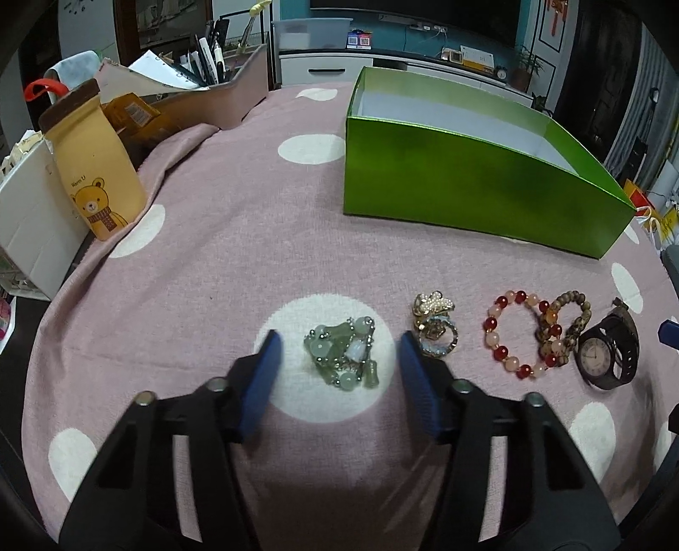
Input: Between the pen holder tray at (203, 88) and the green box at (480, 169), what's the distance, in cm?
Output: ~30.7 centimetres
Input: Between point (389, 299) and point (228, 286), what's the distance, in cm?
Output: ~9.4 centimetres
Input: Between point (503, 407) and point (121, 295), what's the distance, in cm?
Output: ~22.2 centimetres
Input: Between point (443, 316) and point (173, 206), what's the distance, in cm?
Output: ~22.2 centimetres
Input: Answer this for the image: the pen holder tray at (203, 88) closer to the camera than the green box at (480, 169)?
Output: No
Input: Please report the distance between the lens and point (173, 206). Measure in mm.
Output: ~189 millimetres
